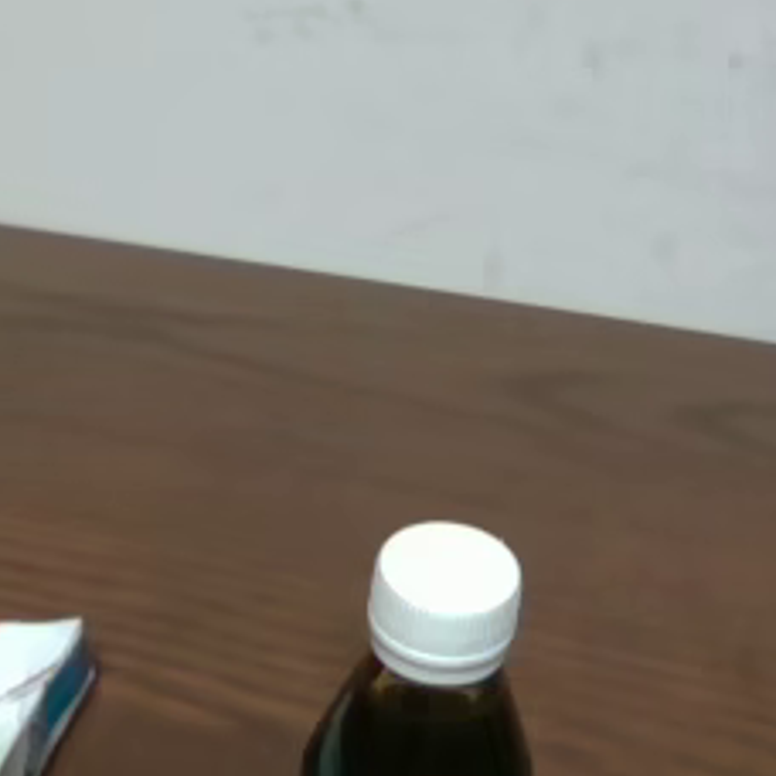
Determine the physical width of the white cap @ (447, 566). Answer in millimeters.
I'd estimate 29 millimeters.

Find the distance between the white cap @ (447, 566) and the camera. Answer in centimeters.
The white cap @ (447, 566) sits about 22.1 centimeters away.

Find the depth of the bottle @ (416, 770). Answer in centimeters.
Roughly 23.2 centimeters from the viewpoint.

